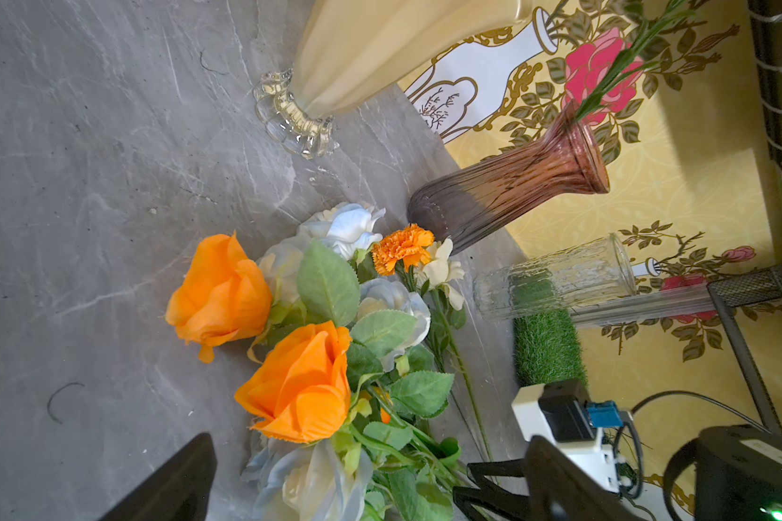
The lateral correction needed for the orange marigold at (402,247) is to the right.
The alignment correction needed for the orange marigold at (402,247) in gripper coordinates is 0.041 meters right and 0.045 meters down.
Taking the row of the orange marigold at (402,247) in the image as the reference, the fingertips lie below it.
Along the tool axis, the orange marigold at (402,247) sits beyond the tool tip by 0.260 meters.
